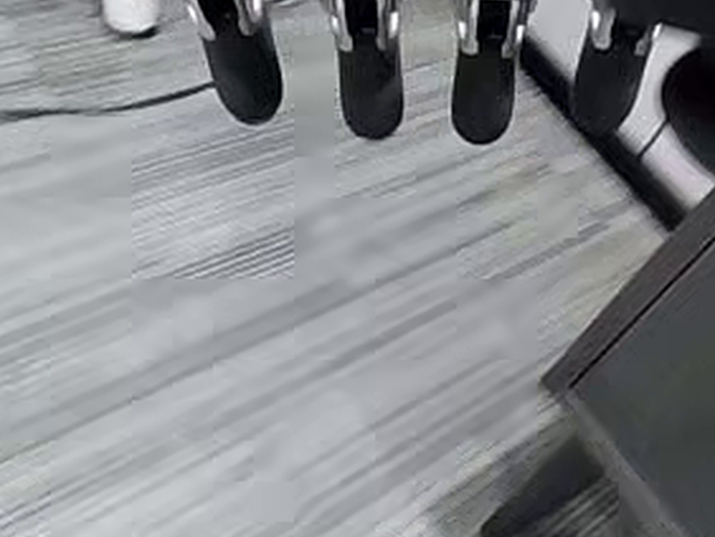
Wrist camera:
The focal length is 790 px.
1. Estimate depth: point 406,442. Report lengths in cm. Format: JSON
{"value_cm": 67.8}
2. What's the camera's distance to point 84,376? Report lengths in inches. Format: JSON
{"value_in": 26.3}
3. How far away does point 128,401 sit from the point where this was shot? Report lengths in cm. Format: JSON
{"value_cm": 66.2}
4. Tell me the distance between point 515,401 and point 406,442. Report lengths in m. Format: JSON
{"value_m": 0.117}
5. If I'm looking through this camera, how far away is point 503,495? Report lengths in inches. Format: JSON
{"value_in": 26.1}
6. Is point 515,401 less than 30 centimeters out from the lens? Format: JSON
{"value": false}
